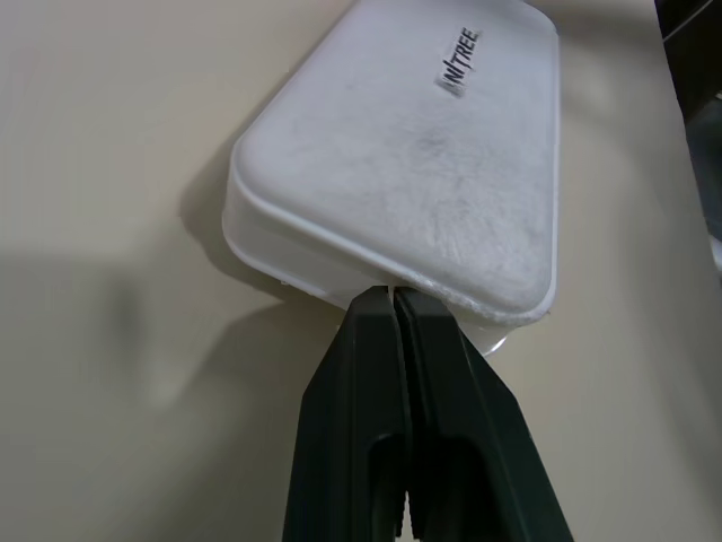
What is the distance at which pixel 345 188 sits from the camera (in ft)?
0.322

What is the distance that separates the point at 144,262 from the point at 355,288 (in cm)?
5.3

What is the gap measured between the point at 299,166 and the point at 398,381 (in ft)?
0.180

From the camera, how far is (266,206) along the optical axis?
0.094 m

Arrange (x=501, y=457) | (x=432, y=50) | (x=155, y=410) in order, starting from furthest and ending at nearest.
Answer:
(x=432, y=50)
(x=155, y=410)
(x=501, y=457)

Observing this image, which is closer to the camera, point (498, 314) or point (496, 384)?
point (496, 384)

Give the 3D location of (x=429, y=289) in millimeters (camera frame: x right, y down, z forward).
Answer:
(14, 4, 95)

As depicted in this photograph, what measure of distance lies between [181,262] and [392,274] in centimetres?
5.4

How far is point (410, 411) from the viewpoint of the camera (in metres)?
0.067

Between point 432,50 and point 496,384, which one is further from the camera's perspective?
point 432,50

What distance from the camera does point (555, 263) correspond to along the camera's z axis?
10.8 cm

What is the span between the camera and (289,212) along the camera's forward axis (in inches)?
3.70

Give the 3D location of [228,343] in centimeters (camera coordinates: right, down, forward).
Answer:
(-3.1, 1.7, 10.5)

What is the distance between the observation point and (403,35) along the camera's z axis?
0.142 m

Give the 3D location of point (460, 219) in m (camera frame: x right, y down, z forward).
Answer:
(0.023, -0.012, 0.103)

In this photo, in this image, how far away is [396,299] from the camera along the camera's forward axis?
0.084 metres

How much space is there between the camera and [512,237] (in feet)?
0.344

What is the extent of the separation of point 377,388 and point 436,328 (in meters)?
0.016

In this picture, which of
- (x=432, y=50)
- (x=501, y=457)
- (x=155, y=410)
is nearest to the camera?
(x=501, y=457)

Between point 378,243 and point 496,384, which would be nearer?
point 496,384

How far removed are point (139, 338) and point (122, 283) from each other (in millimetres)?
15

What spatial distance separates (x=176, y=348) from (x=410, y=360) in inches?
2.28

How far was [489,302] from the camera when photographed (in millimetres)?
95
